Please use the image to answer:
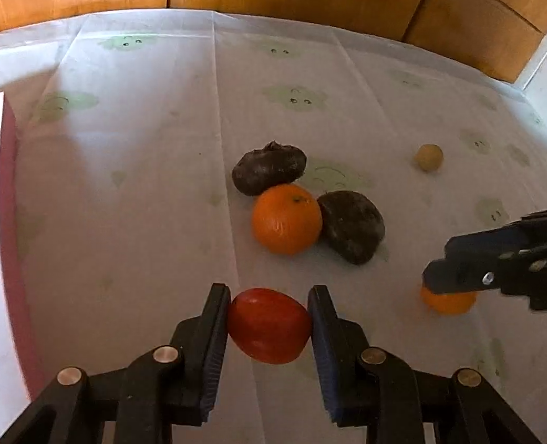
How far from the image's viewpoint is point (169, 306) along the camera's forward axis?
15.5 cm

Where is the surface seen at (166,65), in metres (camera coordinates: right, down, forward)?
(-0.100, -0.147, 0.266)

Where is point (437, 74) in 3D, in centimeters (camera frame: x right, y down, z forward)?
(25.7, -22.6, 41.8)

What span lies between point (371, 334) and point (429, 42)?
1.736 ft

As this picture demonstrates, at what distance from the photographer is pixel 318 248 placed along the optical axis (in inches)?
7.77

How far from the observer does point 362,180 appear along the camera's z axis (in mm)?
243

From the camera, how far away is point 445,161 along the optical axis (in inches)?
11.48

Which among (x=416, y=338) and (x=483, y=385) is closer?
(x=483, y=385)

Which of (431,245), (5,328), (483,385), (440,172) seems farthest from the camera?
(440,172)

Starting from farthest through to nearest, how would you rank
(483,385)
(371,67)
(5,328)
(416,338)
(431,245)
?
(371,67) → (431,245) → (416,338) → (5,328) → (483,385)

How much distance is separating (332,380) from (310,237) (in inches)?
4.33

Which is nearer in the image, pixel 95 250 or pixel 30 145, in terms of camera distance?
pixel 95 250

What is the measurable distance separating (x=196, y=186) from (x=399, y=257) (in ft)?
0.471

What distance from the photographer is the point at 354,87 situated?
0.321 m

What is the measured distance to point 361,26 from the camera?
427mm

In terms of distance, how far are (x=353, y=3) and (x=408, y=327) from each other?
0.443m

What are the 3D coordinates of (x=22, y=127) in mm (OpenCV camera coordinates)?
(-197, -72, 189)

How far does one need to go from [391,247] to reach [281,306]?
0.135 meters

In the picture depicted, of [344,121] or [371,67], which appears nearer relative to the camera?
[344,121]

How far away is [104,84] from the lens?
0.233 m

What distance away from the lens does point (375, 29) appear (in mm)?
435

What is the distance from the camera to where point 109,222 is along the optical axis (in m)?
0.170

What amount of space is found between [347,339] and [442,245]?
0.184 m
